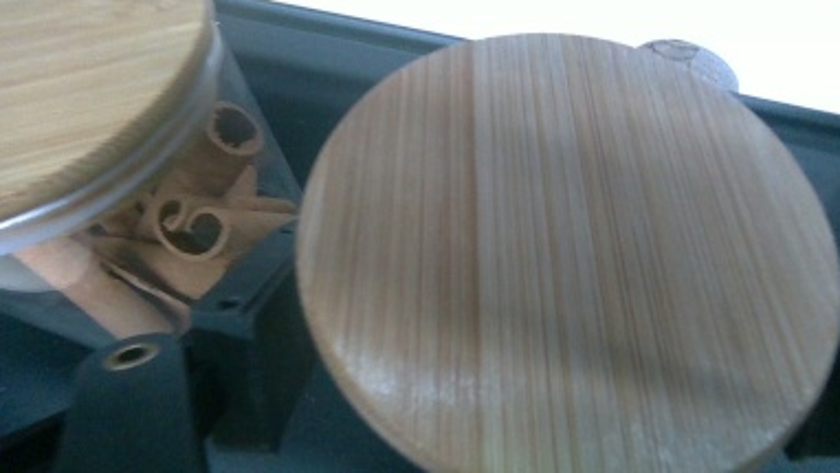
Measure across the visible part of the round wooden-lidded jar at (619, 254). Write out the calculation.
True size ≈ 6.1 cm
Edges: (297, 254), (836, 254)
Apparent size = 836 - 297 = 539 px
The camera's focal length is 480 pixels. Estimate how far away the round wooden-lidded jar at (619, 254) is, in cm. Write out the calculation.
Depth = focal length * true size / apparent size = 480 * 6.1 / 539 = 5.4 cm
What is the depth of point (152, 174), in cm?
7.4
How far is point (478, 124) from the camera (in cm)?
6.3
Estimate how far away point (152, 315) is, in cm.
10.8
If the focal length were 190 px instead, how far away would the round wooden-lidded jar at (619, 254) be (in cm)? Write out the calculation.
Depth = focal length * true size / apparent size = 190 * 6.1 / 539 = 2.2 cm
